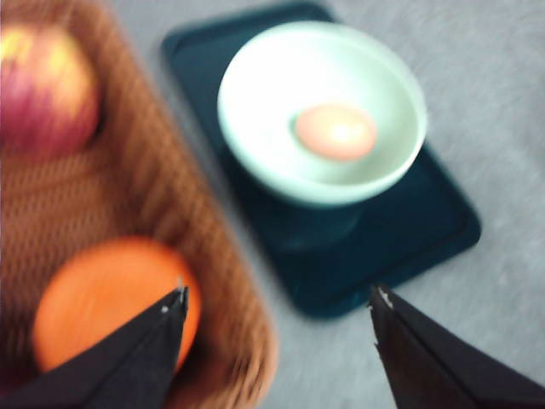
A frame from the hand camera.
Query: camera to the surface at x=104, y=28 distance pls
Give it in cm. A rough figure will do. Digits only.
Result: 25
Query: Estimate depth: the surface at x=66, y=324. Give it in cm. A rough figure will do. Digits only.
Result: 17
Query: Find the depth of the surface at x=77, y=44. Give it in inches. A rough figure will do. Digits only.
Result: 10
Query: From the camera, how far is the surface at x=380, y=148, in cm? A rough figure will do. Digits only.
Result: 29
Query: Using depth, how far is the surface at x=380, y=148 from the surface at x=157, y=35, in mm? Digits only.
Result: 212
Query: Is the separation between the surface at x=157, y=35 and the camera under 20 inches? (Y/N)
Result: Y
